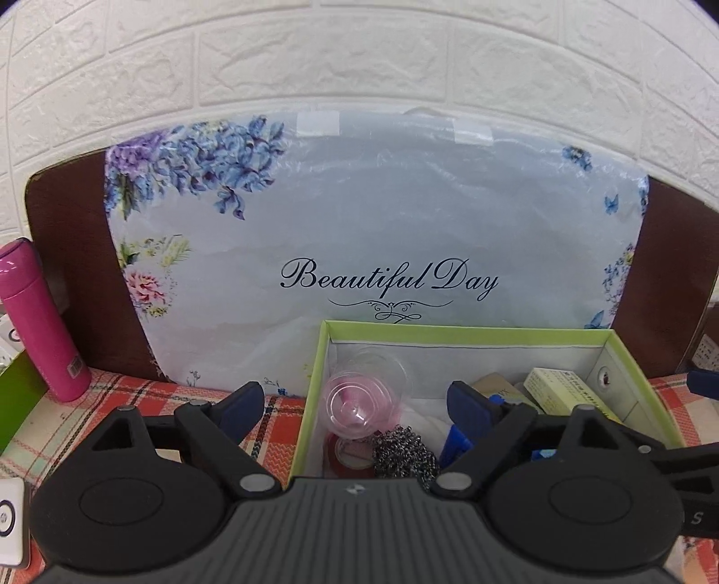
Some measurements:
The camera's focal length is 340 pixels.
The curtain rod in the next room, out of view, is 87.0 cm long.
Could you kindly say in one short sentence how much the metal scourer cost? I'm sorry, but the photo can't tell me its price.
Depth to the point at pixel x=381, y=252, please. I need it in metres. 0.243 m.
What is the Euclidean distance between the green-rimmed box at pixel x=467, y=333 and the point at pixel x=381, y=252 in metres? 0.097 m.
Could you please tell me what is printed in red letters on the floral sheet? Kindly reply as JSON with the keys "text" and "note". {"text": "Beautiful Day", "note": "The letters are black, not red."}
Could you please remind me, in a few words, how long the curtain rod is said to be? It is 87.0 cm long.
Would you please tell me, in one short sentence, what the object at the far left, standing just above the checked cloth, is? It is a pink bottle, which looks like a flask.
